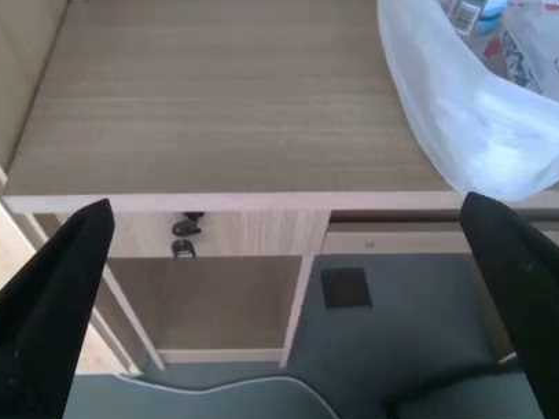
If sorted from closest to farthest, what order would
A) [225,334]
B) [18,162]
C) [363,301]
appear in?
[18,162] → [225,334] → [363,301]

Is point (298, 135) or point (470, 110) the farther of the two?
point (298, 135)

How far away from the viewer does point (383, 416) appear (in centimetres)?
99.0

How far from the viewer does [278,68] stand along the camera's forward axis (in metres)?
0.531

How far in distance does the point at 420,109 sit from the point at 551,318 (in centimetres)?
37.8

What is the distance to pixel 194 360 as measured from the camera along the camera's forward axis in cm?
99.8

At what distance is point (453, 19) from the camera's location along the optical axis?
1.696 feet

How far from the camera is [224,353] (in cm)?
95.3

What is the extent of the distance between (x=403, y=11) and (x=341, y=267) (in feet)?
2.659

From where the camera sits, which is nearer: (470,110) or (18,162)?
(470,110)

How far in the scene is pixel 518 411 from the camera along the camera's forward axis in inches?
40.61

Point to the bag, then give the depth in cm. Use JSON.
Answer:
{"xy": [492, 99], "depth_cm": 36.4}

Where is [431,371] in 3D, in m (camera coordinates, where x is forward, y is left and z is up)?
(1.059, -0.349, -0.376)

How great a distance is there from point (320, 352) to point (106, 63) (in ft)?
2.622

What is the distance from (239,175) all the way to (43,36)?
300 mm

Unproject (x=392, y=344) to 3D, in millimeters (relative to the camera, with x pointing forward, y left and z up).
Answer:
(1087, -265, -322)

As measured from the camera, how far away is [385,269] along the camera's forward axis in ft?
3.932

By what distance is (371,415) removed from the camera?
98.9 cm
